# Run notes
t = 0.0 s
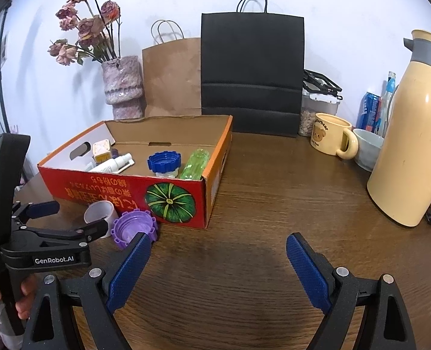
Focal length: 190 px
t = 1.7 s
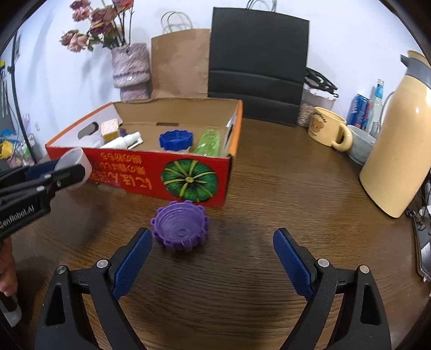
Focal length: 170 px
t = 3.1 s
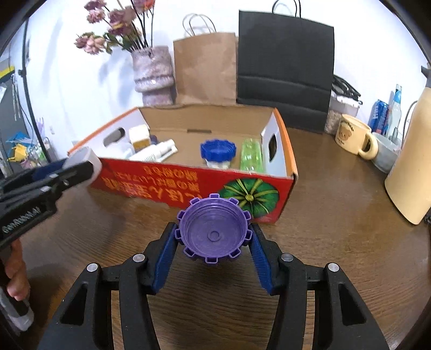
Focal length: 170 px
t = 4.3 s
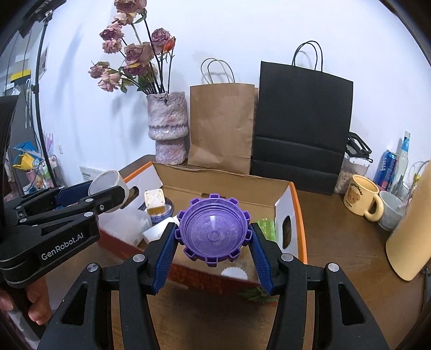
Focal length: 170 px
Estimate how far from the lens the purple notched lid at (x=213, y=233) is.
Approximately 115 mm.
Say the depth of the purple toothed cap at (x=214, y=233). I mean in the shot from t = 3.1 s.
About 116 mm.
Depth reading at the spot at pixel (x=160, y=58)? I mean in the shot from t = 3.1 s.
Roughly 371 mm.
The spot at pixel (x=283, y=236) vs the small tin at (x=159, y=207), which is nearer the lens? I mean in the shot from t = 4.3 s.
It looks like the spot at pixel (x=283, y=236) is nearer.
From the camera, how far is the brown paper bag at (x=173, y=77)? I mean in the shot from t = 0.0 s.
Estimated at 468 mm.
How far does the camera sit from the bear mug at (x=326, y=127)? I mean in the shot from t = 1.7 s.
The bear mug at (x=326, y=127) sits about 309 mm away.
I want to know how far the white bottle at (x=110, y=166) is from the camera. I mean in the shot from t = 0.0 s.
I'd say 291 mm.
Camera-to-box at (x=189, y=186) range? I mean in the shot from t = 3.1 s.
The camera is 162 mm from the box at (x=189, y=186).
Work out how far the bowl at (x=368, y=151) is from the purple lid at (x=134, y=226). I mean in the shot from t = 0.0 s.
I get 428 mm.
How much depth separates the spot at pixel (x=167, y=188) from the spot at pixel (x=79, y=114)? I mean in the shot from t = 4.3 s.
304 mm farther.
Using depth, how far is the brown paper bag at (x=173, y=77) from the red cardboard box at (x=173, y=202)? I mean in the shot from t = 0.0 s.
Around 424 mm.
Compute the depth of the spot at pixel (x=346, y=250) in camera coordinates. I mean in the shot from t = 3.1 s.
That's 134 mm.
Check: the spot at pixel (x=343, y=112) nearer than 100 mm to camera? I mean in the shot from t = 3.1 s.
No
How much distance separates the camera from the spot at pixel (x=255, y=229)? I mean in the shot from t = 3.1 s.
104 mm.
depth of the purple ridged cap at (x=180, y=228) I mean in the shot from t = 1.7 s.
Its depth is about 143 mm.
